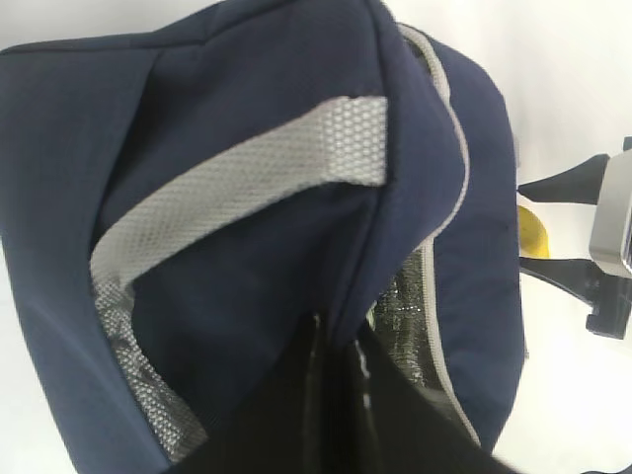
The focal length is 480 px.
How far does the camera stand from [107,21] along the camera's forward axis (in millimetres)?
281

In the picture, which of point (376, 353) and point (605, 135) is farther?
point (605, 135)

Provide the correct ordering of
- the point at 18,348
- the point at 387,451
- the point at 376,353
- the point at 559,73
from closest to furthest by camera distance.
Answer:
1. the point at 387,451
2. the point at 376,353
3. the point at 18,348
4. the point at 559,73

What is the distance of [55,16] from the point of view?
0.28 metres

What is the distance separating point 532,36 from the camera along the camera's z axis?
0.39m

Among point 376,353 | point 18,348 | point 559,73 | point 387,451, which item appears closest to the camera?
point 387,451

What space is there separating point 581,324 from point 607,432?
0.11m

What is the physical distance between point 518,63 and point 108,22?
0.977ft

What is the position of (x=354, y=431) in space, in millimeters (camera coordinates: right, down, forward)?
(6, 33, 76)

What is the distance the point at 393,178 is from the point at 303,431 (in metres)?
0.05

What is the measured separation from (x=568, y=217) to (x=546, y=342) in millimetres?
108

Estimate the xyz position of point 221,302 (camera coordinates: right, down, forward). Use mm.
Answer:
(-24, 21, 123)

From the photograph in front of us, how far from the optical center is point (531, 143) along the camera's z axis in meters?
0.40

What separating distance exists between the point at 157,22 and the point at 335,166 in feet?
0.79

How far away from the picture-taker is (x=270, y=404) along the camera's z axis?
78mm

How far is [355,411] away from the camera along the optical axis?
0.255 ft

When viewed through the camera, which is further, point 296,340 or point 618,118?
point 618,118

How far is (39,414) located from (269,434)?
284mm

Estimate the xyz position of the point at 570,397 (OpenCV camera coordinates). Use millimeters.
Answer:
(224, 155, 432)

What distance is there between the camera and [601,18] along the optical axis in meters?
0.41

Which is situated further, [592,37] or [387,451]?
[592,37]

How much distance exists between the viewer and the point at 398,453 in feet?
0.21

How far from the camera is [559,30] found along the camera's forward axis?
0.40 m
